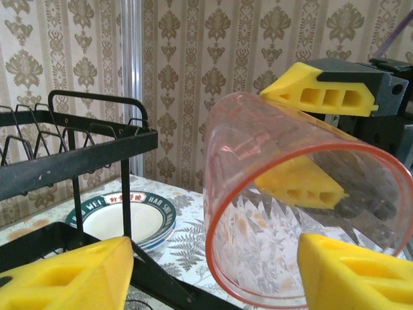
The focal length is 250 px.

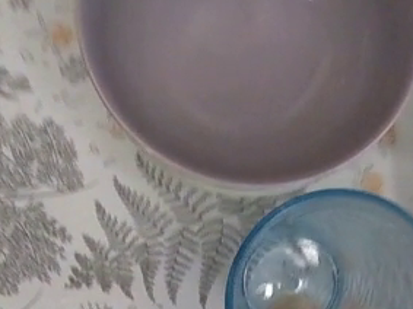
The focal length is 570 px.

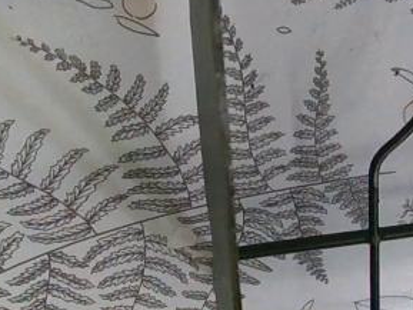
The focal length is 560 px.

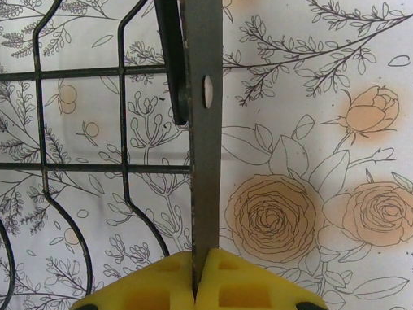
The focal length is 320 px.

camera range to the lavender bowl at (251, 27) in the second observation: 12.8 inches.
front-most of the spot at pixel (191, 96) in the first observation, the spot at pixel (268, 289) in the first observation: The spot at pixel (268, 289) in the first observation.
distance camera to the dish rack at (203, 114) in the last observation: 3.1 inches.
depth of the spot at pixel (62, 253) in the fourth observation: 6.2 inches.
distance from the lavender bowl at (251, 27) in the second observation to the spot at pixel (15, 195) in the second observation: 6.7 inches.
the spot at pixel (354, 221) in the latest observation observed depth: 5.0 inches.
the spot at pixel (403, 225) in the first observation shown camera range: 3.9 inches.
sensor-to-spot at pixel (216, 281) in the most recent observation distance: 2.9 inches.
